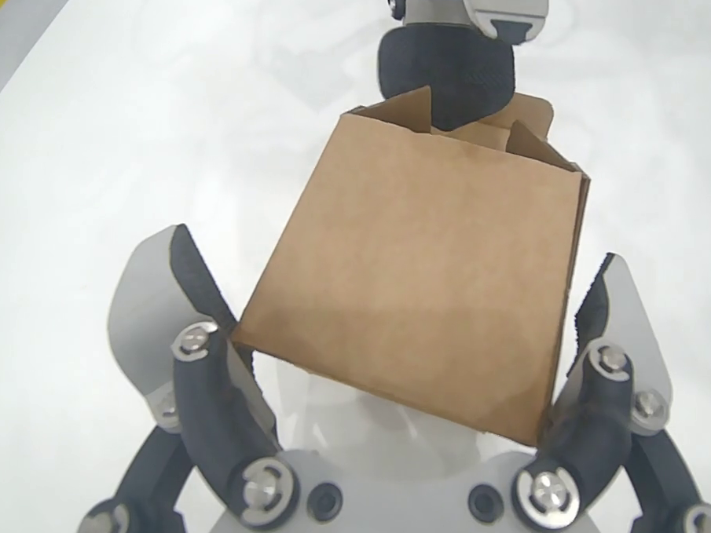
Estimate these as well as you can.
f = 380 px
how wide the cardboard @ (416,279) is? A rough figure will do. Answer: Approx. 8 cm
